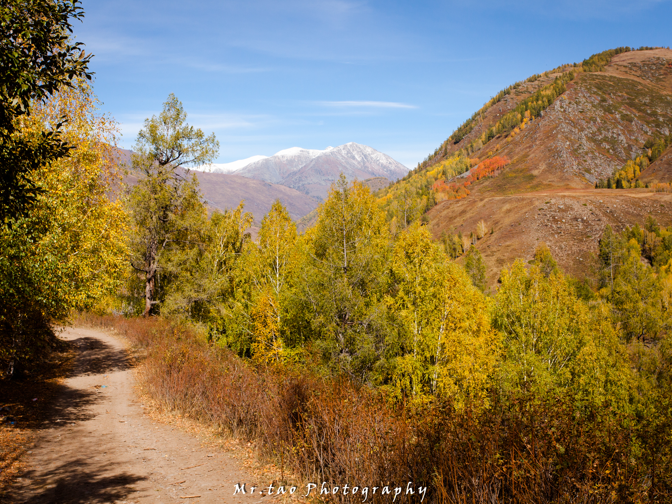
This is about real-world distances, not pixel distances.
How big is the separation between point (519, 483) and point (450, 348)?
19921mm

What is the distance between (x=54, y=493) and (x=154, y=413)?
19.6 feet

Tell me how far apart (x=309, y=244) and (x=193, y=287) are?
883cm

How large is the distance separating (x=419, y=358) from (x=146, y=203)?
2169cm

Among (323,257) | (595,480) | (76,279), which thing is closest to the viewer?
(595,480)

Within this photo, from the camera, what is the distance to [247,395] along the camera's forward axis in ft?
33.5

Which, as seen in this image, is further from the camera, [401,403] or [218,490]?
[401,403]

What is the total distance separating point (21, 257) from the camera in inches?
410

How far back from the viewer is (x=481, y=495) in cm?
488

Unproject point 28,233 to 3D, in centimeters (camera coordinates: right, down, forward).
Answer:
(-845, -52, 1021)

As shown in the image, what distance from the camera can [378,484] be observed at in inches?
236

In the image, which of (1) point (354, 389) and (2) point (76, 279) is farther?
(2) point (76, 279)

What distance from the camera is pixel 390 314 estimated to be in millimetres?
22519

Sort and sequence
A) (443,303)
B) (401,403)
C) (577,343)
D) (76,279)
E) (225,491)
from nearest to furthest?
(225,491) < (401,403) < (76,279) < (443,303) < (577,343)

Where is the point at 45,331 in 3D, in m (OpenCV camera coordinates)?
(-12.65, 3.45, 16.22)

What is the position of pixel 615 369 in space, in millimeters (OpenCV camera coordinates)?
(26713, 11249, 36368)

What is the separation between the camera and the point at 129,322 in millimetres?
29542

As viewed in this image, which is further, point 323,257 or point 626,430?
point 323,257

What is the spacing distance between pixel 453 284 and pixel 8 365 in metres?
24.1

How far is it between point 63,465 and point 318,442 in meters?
5.78

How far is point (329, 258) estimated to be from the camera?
1934cm

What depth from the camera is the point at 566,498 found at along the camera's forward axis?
14.9 feet

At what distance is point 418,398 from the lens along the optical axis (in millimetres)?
11123
